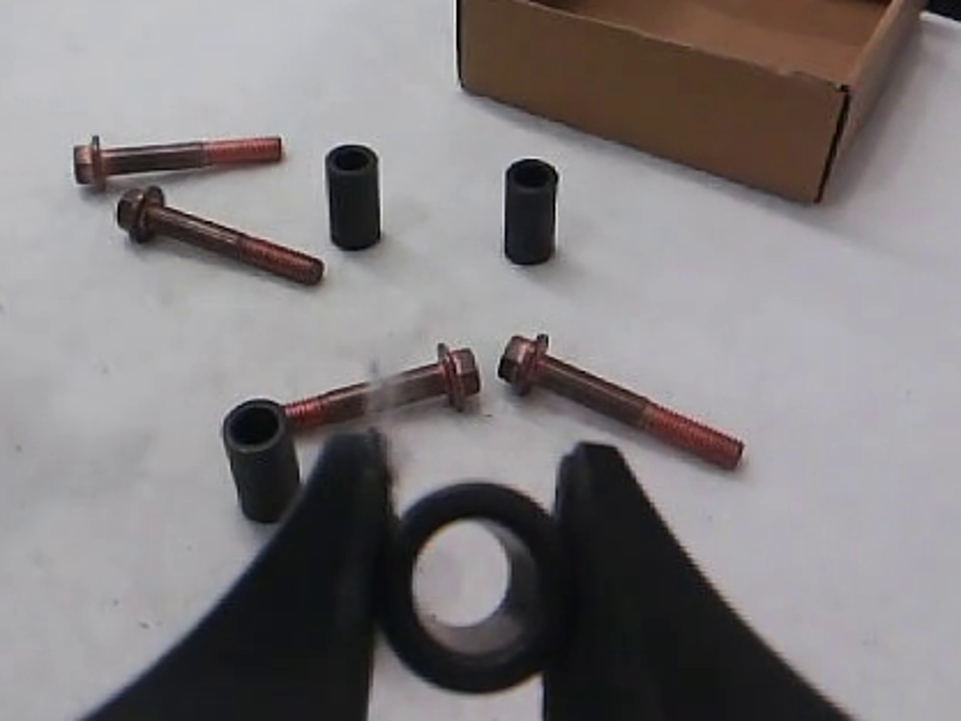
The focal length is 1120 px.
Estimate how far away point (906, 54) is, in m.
0.464
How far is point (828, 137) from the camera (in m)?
0.377
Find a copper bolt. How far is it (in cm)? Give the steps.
Location: (526, 367)
Endpoints: (503, 353), (738, 440)
Size in the image = √((738 - 503)² + (440 - 353)²) = 251 px
Real size ≈ 7.1 cm
Distance = focal length · real size / size in the image = 1120 · 7.1 / 251 = 31.7 cm
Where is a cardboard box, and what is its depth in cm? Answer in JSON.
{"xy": [699, 10], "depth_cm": 48.5}
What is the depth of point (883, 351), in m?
0.344
